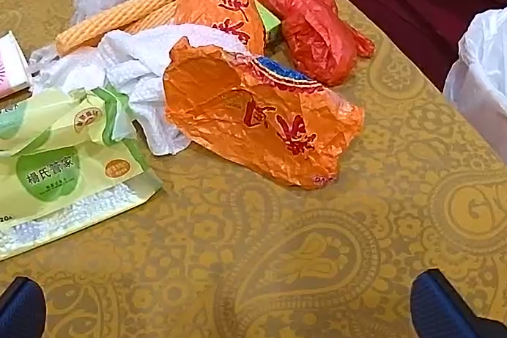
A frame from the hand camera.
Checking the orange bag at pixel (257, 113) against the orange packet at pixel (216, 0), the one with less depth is the orange bag.
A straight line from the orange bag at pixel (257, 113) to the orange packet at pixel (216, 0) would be 5in long.
